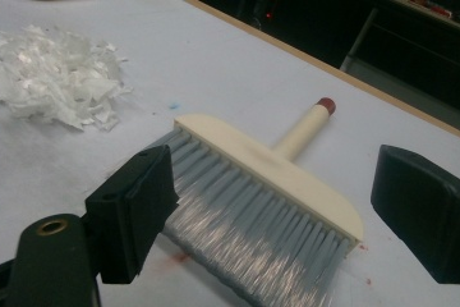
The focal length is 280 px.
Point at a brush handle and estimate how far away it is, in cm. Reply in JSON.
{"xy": [299, 136], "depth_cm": 26.9}
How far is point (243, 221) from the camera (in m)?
0.171
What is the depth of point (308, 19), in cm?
171.8
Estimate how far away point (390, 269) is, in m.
0.194
